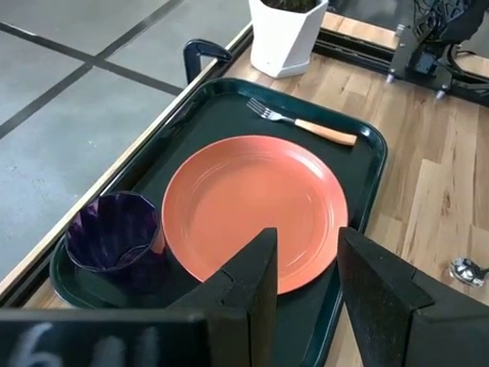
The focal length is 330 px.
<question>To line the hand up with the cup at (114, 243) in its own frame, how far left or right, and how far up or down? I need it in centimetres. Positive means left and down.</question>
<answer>21.2, 14.3</answer>
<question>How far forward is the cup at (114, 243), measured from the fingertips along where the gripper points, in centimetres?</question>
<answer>25.0</answer>
